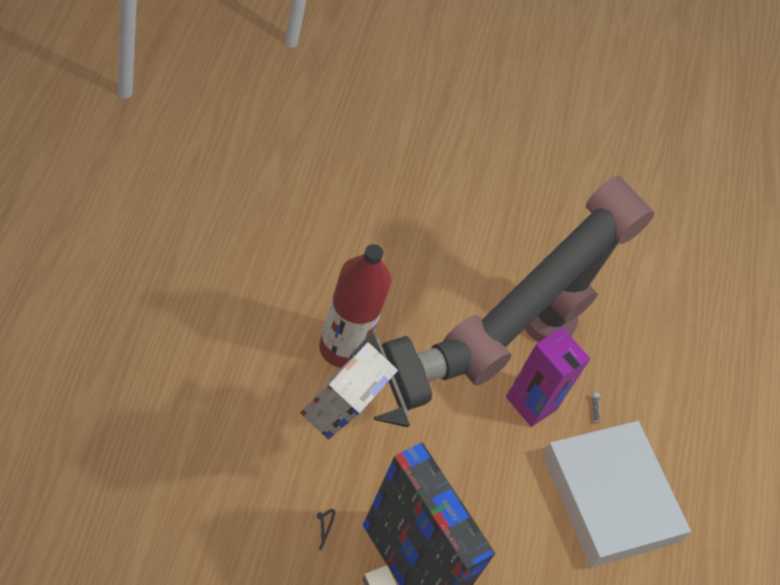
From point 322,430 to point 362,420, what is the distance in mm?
220

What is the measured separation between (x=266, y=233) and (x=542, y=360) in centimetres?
59.9

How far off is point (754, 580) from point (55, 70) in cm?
163.9

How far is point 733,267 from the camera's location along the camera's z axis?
8.655ft

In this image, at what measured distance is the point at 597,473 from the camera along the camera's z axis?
2.257 metres

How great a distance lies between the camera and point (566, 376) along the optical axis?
2196mm

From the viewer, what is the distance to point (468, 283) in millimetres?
2485

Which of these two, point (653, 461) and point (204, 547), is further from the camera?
point (653, 461)

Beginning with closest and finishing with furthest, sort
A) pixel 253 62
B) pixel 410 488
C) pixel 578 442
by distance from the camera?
pixel 410 488 < pixel 578 442 < pixel 253 62

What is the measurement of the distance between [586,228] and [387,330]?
0.444m

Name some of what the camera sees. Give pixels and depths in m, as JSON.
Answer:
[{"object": "box", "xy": [615, 493], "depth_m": 2.242}]

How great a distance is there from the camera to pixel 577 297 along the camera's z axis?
7.639ft

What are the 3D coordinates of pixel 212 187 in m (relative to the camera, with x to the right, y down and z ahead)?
(-0.342, -0.203, 2.491)

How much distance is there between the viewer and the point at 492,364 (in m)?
2.081

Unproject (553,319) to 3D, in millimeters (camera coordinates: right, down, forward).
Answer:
(305, 50, 2407)

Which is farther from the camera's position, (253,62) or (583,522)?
(253,62)

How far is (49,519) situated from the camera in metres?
2.072

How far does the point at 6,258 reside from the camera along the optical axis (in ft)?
7.597
